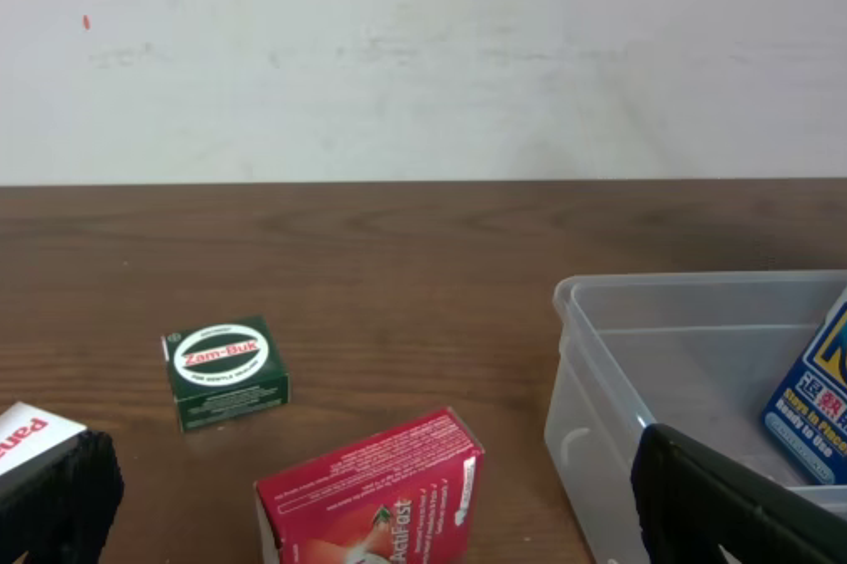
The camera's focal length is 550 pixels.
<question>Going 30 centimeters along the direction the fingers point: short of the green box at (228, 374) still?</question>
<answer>nope</answer>
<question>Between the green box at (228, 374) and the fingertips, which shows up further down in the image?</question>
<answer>the fingertips</answer>
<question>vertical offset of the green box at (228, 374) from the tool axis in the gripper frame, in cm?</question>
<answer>down: 12.3 centimeters</answer>
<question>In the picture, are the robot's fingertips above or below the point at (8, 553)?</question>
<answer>above</answer>
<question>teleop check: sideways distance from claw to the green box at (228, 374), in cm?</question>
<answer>left: 7.8 centimeters</answer>
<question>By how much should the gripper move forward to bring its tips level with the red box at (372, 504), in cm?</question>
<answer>6.7 centimeters</answer>
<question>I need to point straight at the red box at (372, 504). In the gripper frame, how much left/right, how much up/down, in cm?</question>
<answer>right: 0.3 centimeters, down: 9.2 centimeters</answer>
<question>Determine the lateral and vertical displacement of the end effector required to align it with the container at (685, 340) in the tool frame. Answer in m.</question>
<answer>right: 0.172 meters, down: 0.092 meters</answer>
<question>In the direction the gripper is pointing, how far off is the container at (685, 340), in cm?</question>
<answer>17.1 centimeters</answer>
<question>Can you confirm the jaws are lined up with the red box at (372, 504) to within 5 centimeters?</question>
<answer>nope</answer>
